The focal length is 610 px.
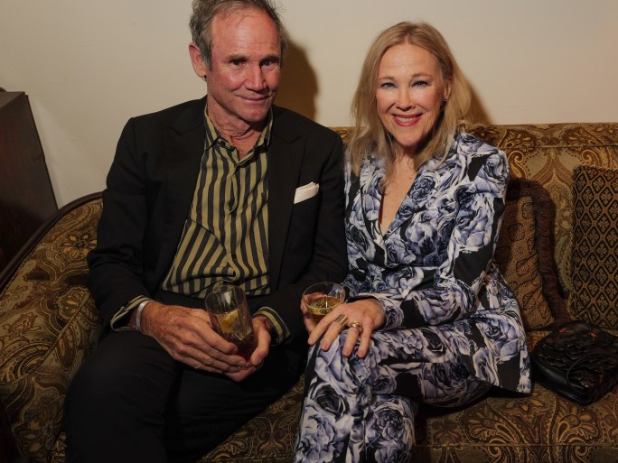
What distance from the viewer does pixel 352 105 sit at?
1.92m

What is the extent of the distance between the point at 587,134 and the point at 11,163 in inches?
78.4

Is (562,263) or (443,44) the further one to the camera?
(562,263)

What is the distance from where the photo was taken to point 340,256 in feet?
6.03

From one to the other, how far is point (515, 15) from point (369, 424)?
4.89 ft

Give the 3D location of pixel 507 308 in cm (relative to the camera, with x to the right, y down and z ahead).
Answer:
(57, 22, 175)

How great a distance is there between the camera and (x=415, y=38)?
1.65 m

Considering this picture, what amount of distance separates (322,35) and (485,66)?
599mm

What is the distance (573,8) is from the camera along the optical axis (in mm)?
2066

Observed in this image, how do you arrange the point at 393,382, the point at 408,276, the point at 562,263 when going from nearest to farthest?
the point at 393,382
the point at 408,276
the point at 562,263

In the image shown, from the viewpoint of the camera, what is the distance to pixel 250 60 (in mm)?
1651

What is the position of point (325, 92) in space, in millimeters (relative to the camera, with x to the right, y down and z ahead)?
(62, -511, 2234)

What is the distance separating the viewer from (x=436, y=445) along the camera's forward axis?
1.53 m

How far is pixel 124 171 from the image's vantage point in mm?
1758

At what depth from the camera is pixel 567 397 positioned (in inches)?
64.0

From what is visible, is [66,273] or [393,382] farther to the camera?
[66,273]

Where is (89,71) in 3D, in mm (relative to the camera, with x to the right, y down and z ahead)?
(-785, -574, 2225)

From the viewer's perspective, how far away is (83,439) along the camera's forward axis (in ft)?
4.65

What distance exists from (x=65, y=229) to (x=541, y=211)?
1.52 meters

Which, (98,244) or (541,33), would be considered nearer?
(98,244)

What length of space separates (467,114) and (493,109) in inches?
17.5

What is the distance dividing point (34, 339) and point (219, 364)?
0.47 metres

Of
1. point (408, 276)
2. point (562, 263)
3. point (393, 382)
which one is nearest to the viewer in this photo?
point (393, 382)
